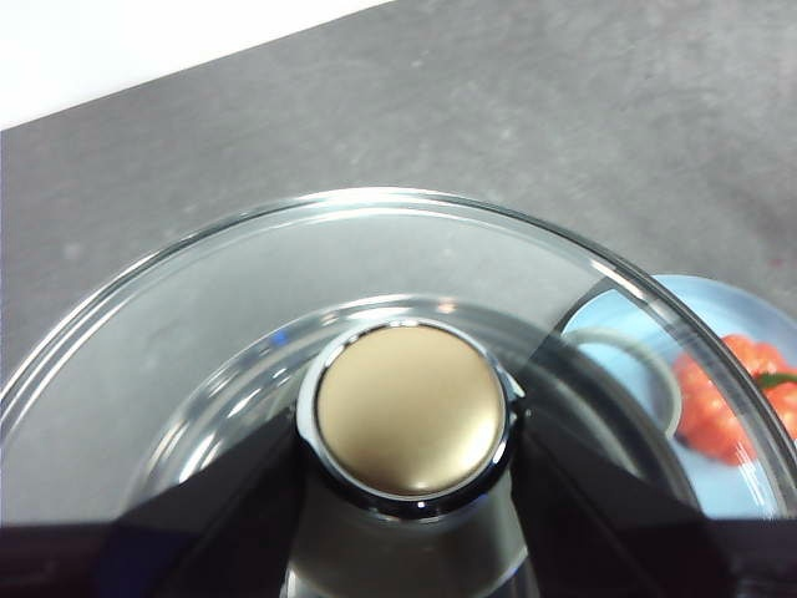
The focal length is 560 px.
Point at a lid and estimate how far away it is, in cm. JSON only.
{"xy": [115, 451], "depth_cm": 35.6}
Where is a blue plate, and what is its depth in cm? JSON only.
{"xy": [729, 314], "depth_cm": 45.5}
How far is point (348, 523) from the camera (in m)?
0.11
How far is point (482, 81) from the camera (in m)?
0.64
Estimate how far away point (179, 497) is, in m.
0.09
